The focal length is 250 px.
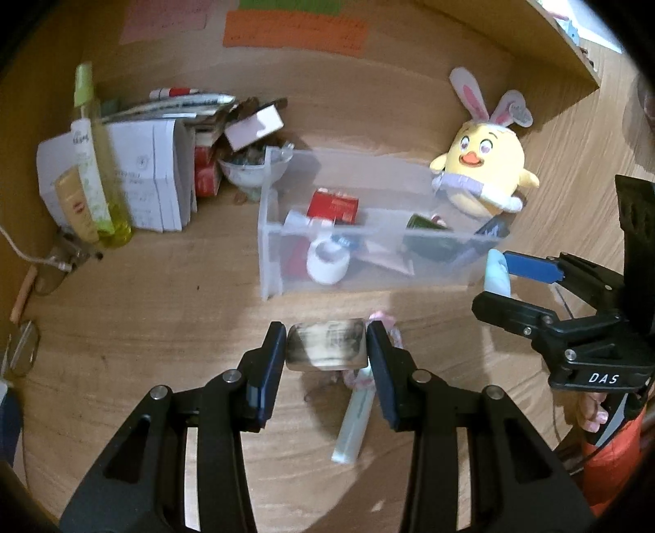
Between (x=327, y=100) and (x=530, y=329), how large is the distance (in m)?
0.391

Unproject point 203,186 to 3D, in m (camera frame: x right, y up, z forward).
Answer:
(-0.158, 0.100, 0.283)

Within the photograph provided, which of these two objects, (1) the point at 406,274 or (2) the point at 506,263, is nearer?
(2) the point at 506,263

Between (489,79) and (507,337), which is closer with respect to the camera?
(507,337)

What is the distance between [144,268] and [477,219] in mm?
389

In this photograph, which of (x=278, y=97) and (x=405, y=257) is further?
(x=278, y=97)

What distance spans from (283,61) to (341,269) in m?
0.317

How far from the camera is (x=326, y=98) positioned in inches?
13.06

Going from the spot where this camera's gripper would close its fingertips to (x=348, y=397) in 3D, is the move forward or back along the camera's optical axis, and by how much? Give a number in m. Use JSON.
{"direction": "forward", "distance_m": 0.032}

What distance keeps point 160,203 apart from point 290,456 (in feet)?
0.882

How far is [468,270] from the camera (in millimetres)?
249

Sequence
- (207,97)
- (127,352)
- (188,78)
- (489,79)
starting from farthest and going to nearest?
(489,79) > (188,78) > (207,97) > (127,352)

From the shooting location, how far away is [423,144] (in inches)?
16.45

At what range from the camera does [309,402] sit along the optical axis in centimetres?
15.6

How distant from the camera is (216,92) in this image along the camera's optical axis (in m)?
0.282

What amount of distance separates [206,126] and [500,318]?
0.324 meters

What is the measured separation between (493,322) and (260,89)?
0.397 metres

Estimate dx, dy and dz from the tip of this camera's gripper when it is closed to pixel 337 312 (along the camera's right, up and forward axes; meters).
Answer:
(0.009, -0.007, 0.086)

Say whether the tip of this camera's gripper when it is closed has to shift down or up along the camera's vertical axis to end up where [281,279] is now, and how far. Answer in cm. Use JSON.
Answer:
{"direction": "up", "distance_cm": 2.3}

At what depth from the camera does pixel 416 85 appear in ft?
1.089

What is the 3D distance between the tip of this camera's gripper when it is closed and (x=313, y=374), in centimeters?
6.3

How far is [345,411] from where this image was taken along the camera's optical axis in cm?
15.4

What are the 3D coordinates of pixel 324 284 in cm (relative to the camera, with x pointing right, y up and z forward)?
(-0.2, -1.7, 22.2)

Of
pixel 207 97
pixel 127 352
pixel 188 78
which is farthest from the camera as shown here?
pixel 188 78

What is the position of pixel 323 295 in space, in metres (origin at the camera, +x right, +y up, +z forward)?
(-0.003, -0.028, 0.228)

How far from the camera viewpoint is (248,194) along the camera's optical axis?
1.056 feet

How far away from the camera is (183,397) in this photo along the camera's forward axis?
0.218 ft
